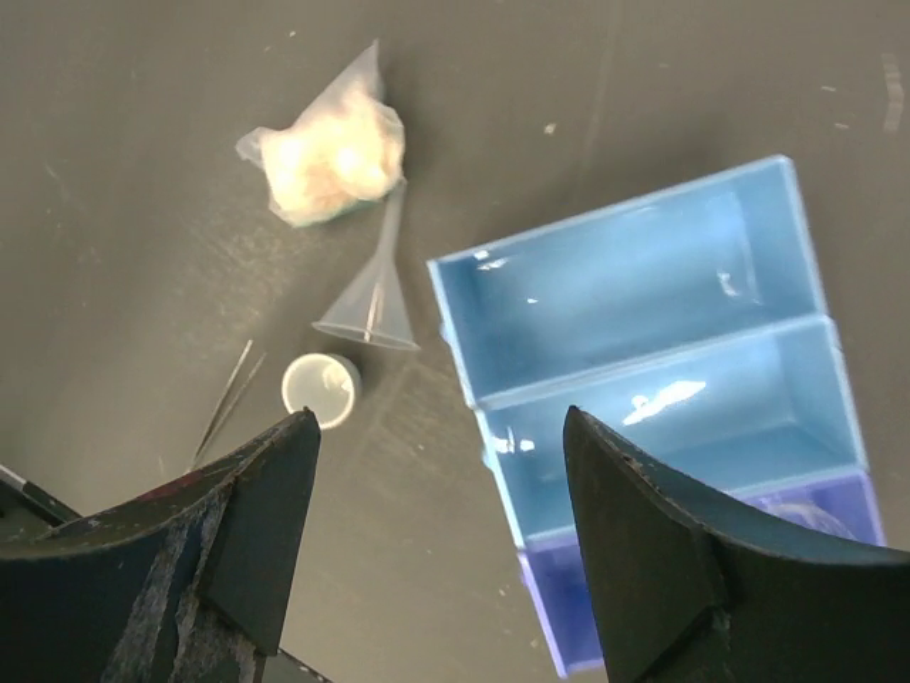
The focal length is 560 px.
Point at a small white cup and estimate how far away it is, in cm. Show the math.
Position in the image: (320, 383)
Opposite edges: (286, 369), (355, 403)
Span in the image = √((355 − 286)² + (403 − 369)²) = 77 px
Real span ≈ 4.6 cm
Distance from the camera = focal length × real span / span in the image = 560 × 4.6 / 77 = 33.5 cm
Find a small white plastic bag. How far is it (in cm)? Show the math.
Position in the image: (336, 160)
Opposite edges: (270, 198), (393, 110)
Span in the image = √((393 − 270)² + (198 − 110)²) = 151 px
Real span ≈ 8.6 cm
Distance from the camera = focal length × real span / span in the image = 560 × 8.6 / 151 = 31.9 cm
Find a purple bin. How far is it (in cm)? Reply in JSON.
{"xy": [835, 505], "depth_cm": 26.3}
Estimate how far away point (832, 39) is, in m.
0.294
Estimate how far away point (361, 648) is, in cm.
39.4
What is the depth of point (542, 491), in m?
0.337
